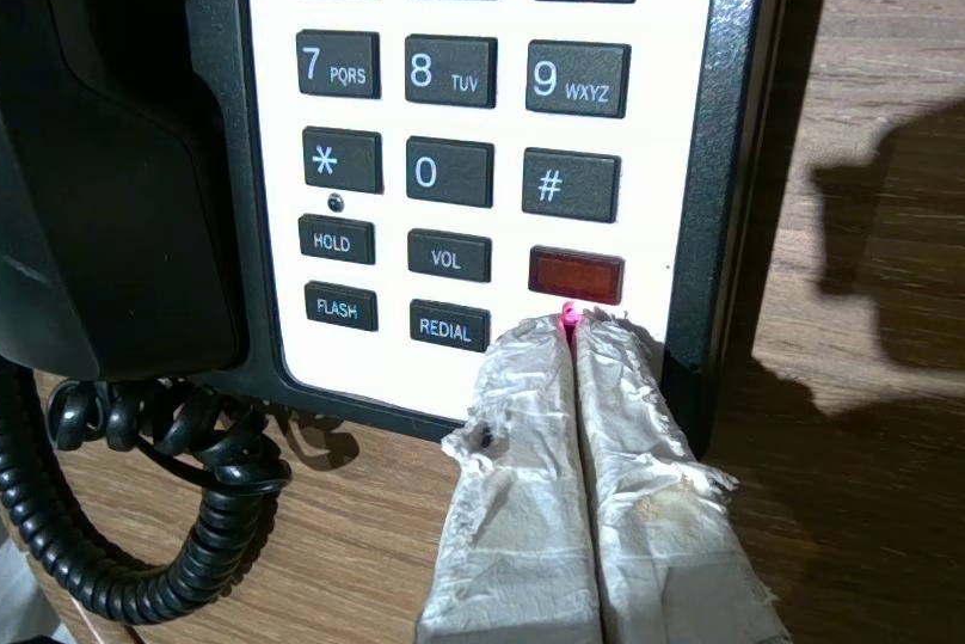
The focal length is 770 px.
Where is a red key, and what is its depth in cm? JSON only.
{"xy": [577, 276], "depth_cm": 12.4}
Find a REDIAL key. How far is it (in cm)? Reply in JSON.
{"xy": [448, 329], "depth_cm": 13.7}
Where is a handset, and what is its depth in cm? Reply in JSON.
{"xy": [56, 159], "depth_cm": 12.0}
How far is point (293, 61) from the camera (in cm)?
12.9
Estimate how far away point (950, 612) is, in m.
0.151
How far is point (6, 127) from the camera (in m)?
0.114
